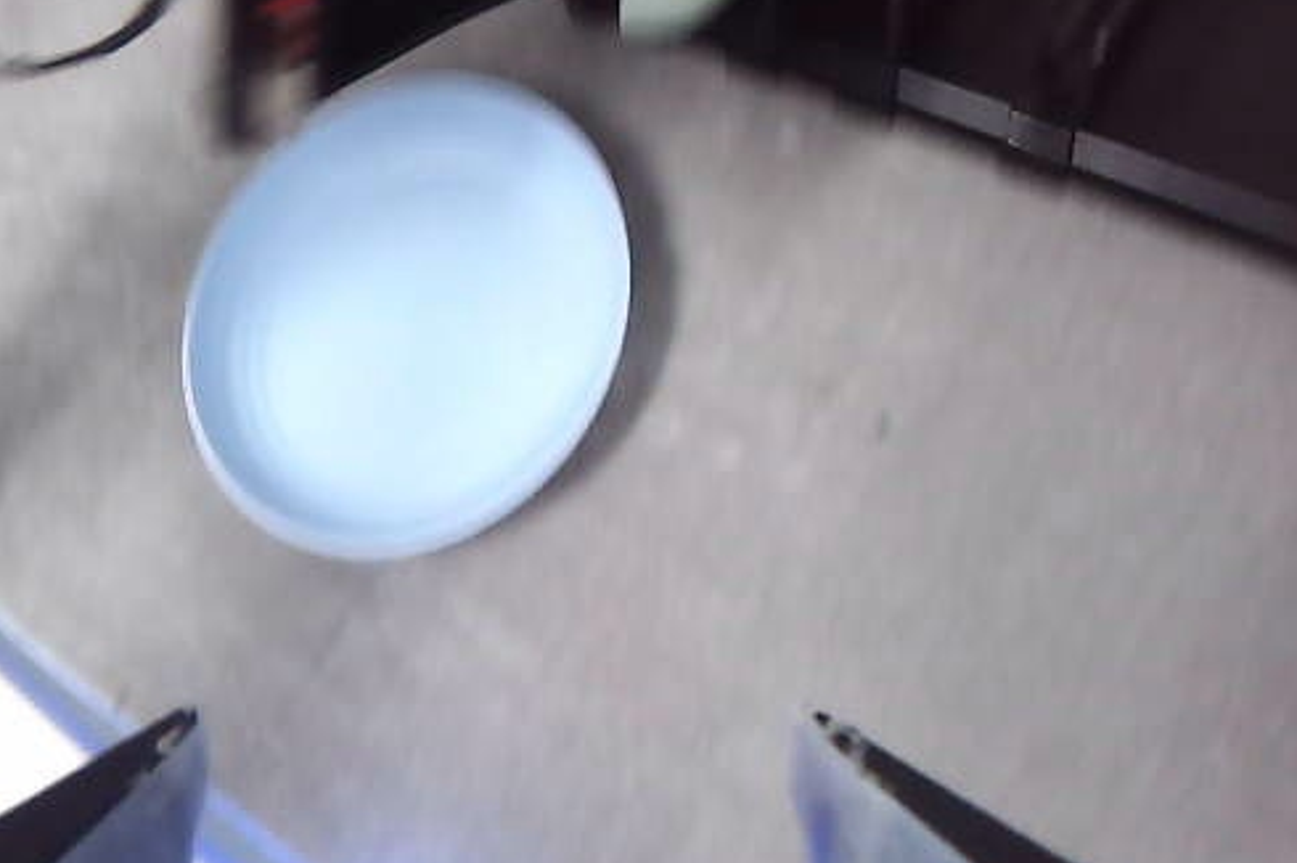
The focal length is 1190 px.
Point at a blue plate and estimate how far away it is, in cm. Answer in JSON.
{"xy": [408, 300], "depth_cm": 51.2}
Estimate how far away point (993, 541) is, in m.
0.41
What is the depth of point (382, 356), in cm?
50.9
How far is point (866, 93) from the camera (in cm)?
44.8
